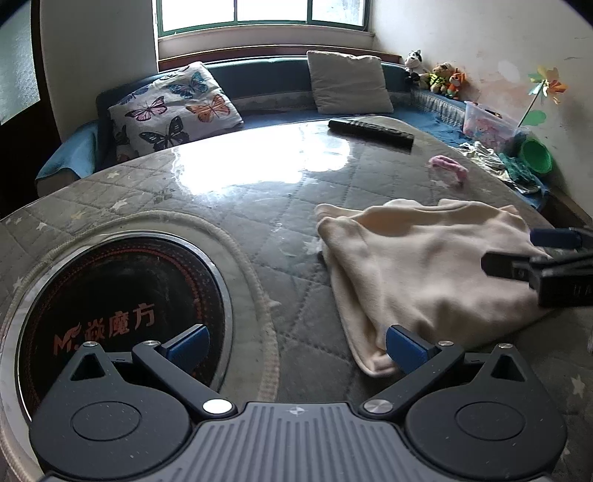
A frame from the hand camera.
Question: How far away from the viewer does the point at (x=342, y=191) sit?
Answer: 323 millimetres.

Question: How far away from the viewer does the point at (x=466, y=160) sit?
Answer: 431 millimetres.

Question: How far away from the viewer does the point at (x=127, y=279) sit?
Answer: 225 millimetres.

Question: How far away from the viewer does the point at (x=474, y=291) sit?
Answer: 188 millimetres.

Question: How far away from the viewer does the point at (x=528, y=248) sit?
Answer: 222 millimetres.

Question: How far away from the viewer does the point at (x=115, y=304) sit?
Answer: 204 millimetres.

